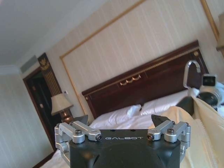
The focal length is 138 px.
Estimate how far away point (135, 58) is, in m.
2.026
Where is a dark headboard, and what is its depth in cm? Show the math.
Location: (140, 91)
Edge pixels: (91, 111), (203, 61)
Apparent size = √((203 − 91)² + (111 − 61)²) = 123 px
Actual size ≈ 188.8 cm
Depth = focal length × actual size ÷ apparent size = 138 × 188.8 ÷ 123 = 211.8 cm
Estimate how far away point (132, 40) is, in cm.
198.7
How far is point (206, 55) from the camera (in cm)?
161.8
